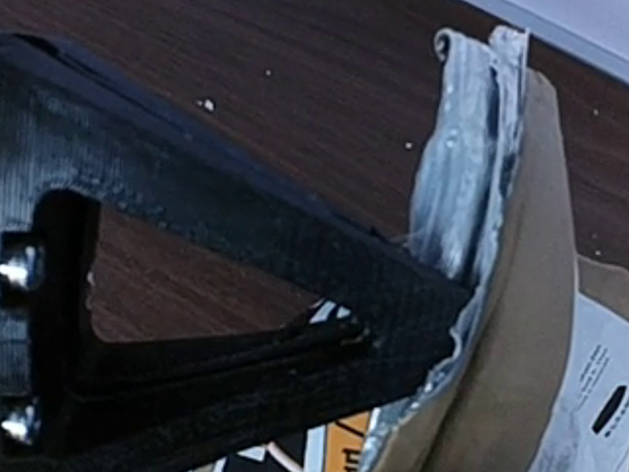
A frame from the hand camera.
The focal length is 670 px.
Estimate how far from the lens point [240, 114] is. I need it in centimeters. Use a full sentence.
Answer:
The depth of point [240, 114] is 44.5 cm.
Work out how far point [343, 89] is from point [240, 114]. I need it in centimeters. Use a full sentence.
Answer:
The vector from point [343, 89] to point [240, 114] has a length of 7.4 cm.
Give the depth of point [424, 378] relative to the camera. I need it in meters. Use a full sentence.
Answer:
In this image, the depth of point [424, 378] is roughly 0.099 m.
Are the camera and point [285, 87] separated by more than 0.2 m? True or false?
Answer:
true
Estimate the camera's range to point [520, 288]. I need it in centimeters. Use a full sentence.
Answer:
The z-distance from the camera to point [520, 288] is 10.4 cm.
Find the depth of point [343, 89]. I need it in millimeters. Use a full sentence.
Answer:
Point [343, 89] sits 455 mm from the camera.
